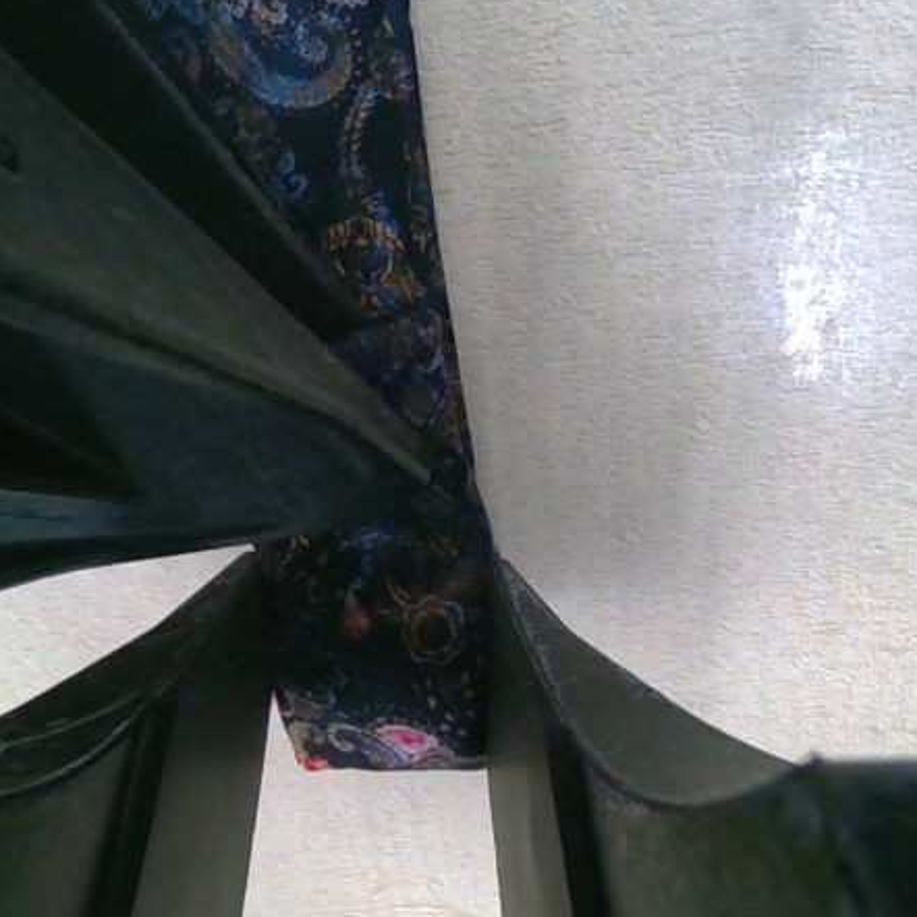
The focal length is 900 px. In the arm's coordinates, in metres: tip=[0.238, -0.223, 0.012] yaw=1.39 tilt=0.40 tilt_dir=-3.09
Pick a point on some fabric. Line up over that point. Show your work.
Fabric: pixel (272, 3)
Spot straight below the gripper: (377, 570)
Gap right in the image ≈ -0.011 m
Gap up in the image ≈ 0.085 m
Image right, in the arm's axes = (cos(yaw), sin(yaw)) = (cos(1.39), sin(1.39)) = (0.180, 0.984)
Image up, in the arm's axes = (-sin(yaw), cos(yaw)) = (-0.984, 0.180)
Move = gap right * image right + gap up * image up = -0.011 * (0.180, 0.984) + 0.085 * (-0.984, 0.180) = (-0.086, 0.004) m
New position = tip + move = (0.238, -0.223) + (-0.086, 0.004) = (0.152, -0.219) m
Distance to move = sqrt((-0.086)^2 + 0.004^2) = 0.086 m
Lined up before moving (within 0.02 m)? 0.086 >= 0.02, so no
